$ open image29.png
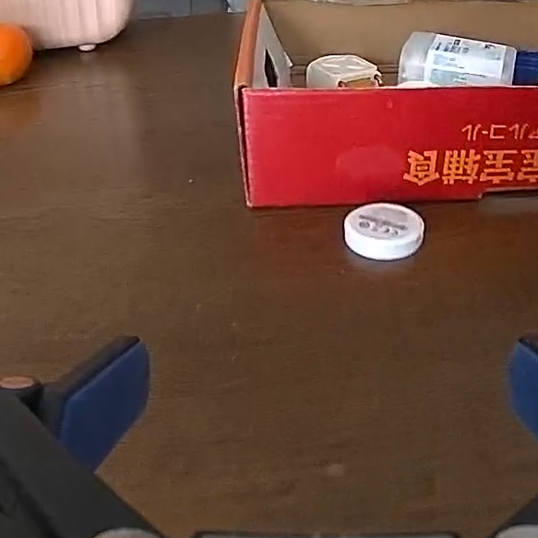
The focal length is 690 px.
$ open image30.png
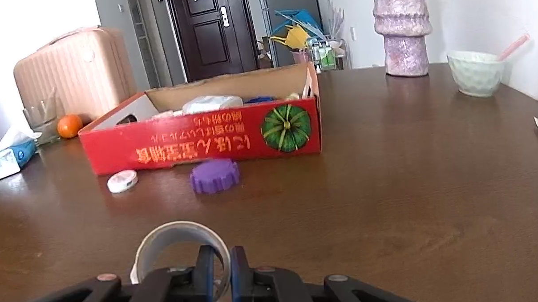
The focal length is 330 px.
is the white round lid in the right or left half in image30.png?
left
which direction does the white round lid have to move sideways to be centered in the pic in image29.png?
left
